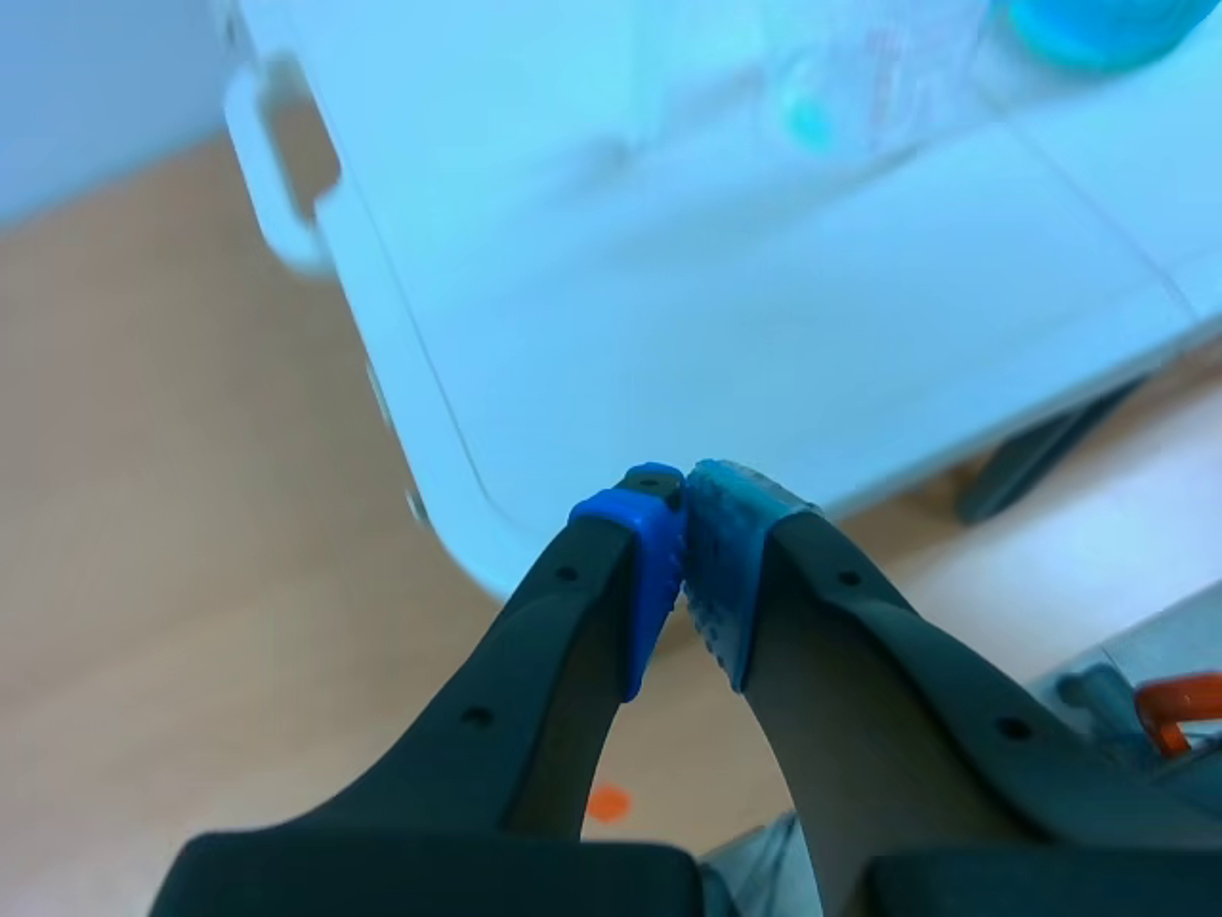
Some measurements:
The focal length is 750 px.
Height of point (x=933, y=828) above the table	17.2cm
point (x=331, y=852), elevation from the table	19.9cm
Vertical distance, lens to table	24.8cm
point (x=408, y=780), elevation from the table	18.4cm
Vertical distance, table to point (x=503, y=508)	0.0cm
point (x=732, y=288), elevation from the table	0.0cm
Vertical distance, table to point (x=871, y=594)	15.9cm
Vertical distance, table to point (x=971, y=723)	17.6cm
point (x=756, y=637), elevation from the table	13.8cm
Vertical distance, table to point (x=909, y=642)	16.8cm
